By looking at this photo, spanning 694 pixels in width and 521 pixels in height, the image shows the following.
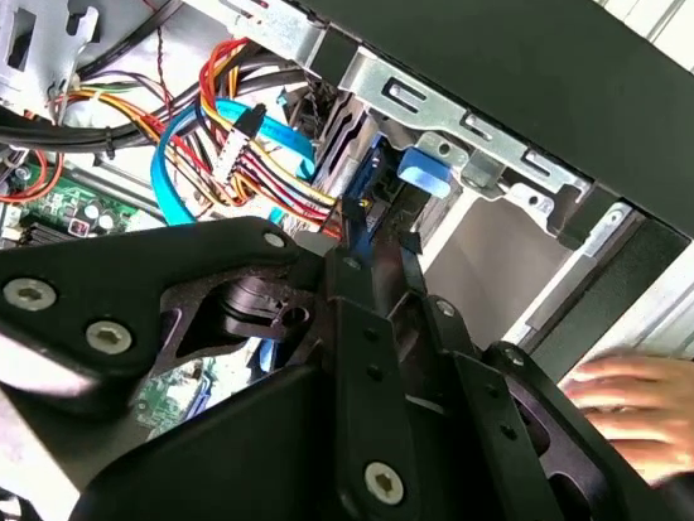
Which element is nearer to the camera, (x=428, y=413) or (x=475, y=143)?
(x=428, y=413)

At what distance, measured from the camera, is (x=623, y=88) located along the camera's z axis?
137 millimetres

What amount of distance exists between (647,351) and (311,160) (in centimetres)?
34.3

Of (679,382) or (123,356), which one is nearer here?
(123,356)

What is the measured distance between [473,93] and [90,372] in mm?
115

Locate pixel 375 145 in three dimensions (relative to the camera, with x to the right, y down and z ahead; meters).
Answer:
(0.009, -0.038, 0.165)

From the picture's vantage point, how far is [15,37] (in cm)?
21.9

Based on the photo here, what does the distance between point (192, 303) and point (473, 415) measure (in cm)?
5.4

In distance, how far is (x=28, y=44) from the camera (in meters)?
0.222

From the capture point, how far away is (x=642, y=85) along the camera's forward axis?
0.136 m

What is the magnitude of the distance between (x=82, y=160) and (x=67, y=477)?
0.276 metres

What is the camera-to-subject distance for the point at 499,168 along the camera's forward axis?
0.167 metres

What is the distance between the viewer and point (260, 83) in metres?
0.224

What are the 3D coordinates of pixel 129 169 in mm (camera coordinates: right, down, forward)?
(-133, -55, 303)

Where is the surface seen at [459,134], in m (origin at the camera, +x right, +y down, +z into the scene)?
(0.032, -0.036, 0.144)

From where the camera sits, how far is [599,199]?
0.510 feet

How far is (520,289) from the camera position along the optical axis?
0.693 ft

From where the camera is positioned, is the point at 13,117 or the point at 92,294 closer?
the point at 92,294

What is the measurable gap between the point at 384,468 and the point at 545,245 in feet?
0.511

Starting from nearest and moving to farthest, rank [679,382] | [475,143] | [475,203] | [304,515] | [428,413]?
[304,515], [428,413], [475,143], [475,203], [679,382]

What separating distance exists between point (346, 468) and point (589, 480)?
5.7cm

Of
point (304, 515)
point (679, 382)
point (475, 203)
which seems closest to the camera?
point (304, 515)

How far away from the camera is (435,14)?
0.126 metres
